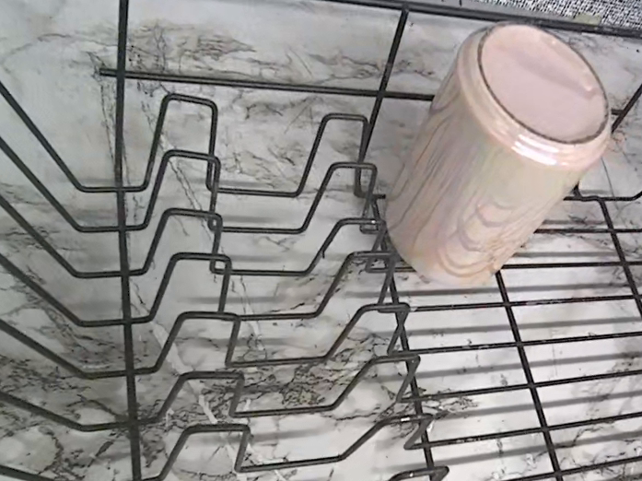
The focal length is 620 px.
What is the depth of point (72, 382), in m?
0.308
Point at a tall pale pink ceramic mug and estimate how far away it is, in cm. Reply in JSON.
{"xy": [515, 133], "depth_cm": 27.7}
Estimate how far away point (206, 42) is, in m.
0.415
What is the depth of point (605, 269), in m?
0.449
